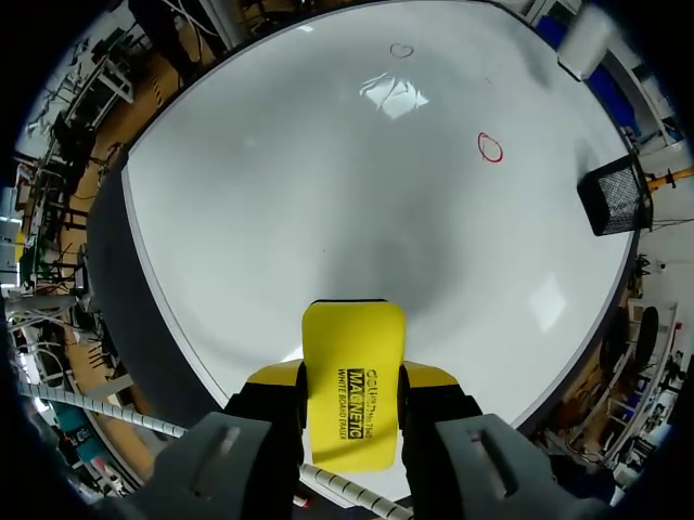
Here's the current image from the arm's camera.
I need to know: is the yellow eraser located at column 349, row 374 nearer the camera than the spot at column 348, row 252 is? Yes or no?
yes
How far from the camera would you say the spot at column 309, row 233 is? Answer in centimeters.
17 centimeters
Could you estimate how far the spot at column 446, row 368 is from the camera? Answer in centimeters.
16 centimeters
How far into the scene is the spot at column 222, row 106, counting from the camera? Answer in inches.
7 inches
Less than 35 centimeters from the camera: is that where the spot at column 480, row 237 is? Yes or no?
yes
